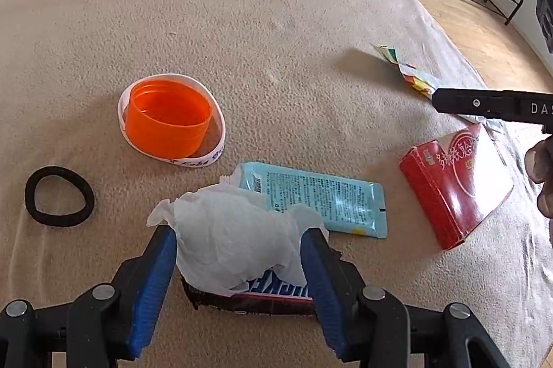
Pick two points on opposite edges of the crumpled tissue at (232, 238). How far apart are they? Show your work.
Actual size ~ 4.7 cm
Edges: (208, 292), (254, 191)
Size in the image = sqrt((254 - 208)**2 + (292 - 191)**2) = 111 px
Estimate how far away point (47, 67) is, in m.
0.18
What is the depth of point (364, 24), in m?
0.29
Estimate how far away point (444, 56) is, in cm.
31.5
